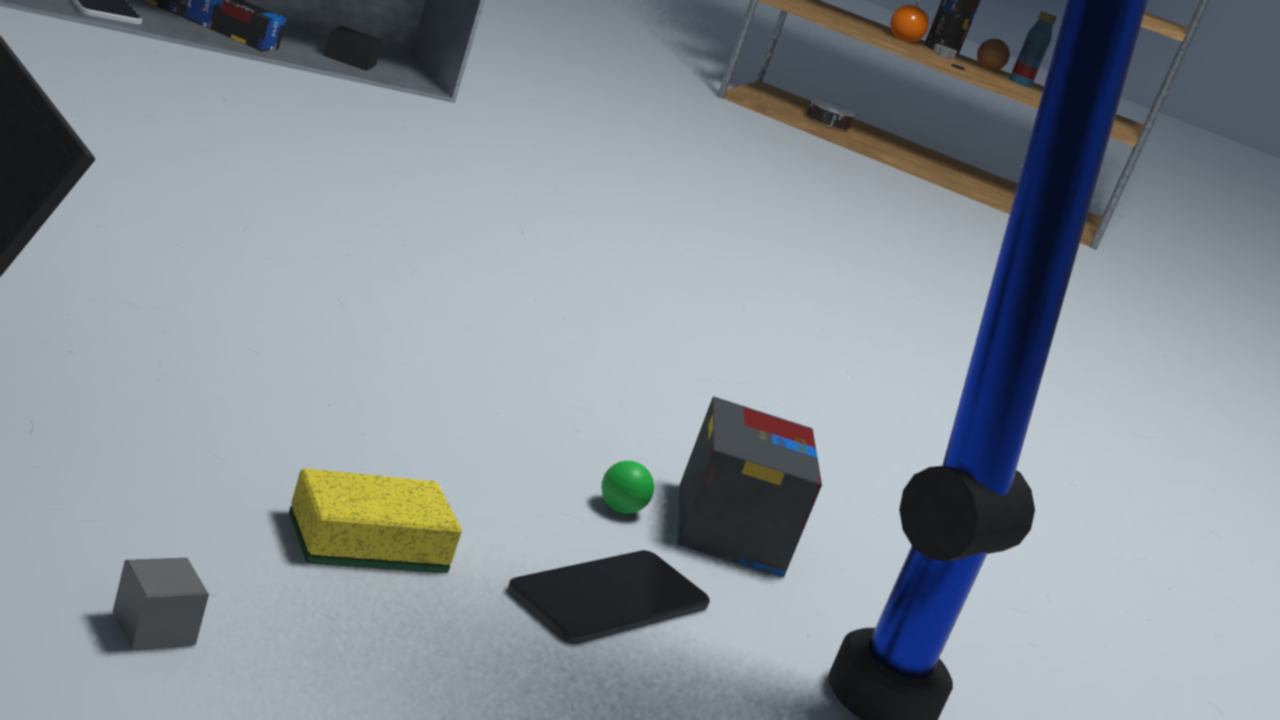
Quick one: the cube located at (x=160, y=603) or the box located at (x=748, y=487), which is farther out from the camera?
box

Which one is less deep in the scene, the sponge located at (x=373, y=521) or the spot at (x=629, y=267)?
sponge located at (x=373, y=521)

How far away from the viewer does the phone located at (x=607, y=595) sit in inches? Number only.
41.0

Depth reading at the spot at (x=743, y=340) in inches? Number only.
64.6

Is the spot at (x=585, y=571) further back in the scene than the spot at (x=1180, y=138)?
nope

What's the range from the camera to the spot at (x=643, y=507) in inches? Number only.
46.1

